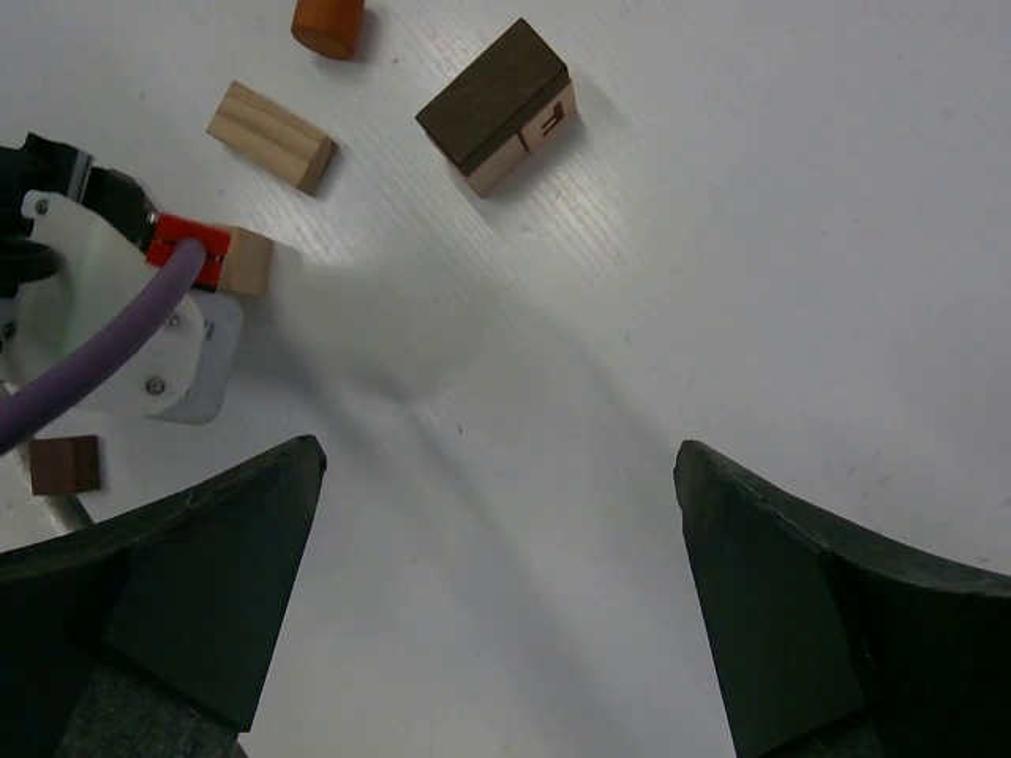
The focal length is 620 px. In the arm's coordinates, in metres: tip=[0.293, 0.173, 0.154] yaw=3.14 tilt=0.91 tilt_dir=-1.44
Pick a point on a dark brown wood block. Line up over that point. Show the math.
Dark brown wood block: pixel (65, 466)
Where the gripper would land: (562, 420)
Offset right in the picture ≈ -0.259 m
Offset up in the picture ≈ -0.025 m
Picture right, in the arm's axes = (cos(yaw), sin(yaw)) = (cos(3.14), sin(3.14)) = (-1.000, 0.002)
Picture up, in the arm's axes = (-sin(yaw), cos(yaw)) = (-0.002, -1.000)
Move = offset right · picture right + offset up · picture up = -0.259 · (-1.000, 0.002) + (-0.025) · (-0.002, -1.000) = (0.259, 0.024) m
Target = tip + move = (0.293, 0.173) + (0.259, 0.024) = (0.552, 0.197) m
Length of the move = √(0.259² + 0.024²) = 0.260 m
Lined up before moving (within 0.02 m)? 0.260 ≥ 0.02, so no
